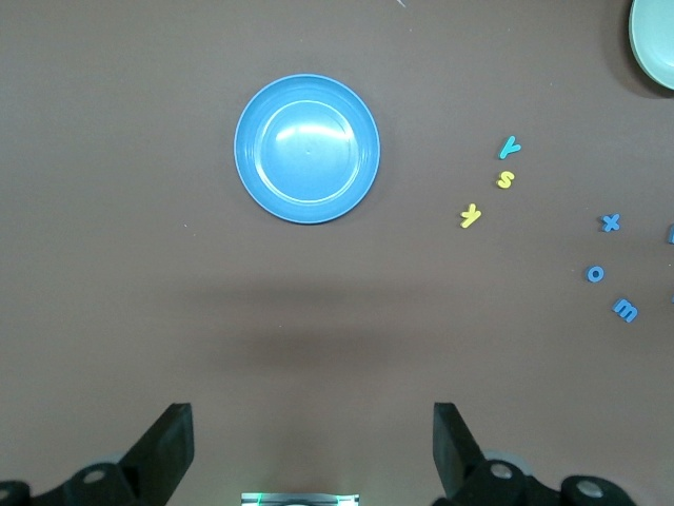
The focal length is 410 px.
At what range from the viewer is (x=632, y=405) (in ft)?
2.215

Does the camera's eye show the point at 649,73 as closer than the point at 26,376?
Yes

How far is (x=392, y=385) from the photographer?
649 millimetres

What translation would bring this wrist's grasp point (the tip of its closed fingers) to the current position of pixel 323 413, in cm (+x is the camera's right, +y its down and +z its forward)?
(-1.6, 18.8, 48.8)

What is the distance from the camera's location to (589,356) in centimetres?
65.6

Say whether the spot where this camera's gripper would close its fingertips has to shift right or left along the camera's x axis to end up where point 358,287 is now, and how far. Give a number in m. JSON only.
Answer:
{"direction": "right", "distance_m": 0.038}

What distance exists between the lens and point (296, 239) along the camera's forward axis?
0.601 m

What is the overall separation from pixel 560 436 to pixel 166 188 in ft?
2.435

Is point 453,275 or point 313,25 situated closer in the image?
point 313,25

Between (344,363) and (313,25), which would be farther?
(344,363)

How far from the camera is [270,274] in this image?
608 millimetres

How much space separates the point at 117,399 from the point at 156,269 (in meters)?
0.220

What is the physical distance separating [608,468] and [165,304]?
30.81 inches

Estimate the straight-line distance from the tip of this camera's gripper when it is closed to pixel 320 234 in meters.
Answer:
0.448

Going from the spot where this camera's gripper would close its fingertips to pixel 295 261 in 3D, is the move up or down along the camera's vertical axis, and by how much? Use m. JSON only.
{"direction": "up", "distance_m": 0.056}

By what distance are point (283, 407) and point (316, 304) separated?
0.585ft

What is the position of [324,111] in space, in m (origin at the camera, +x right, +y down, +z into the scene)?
(-0.021, -0.202, 0.564)

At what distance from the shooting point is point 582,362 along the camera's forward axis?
657 millimetres

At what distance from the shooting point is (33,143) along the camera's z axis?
56.1 cm

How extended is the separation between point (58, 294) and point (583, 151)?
805 millimetres

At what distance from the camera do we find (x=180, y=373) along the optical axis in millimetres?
630

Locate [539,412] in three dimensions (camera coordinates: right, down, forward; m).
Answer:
(0.330, 0.256, 0.670)

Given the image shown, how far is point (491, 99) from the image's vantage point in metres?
0.578

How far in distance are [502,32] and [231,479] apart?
79.6cm

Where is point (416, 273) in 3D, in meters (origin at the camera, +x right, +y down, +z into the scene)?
(0.115, 0.024, 0.618)
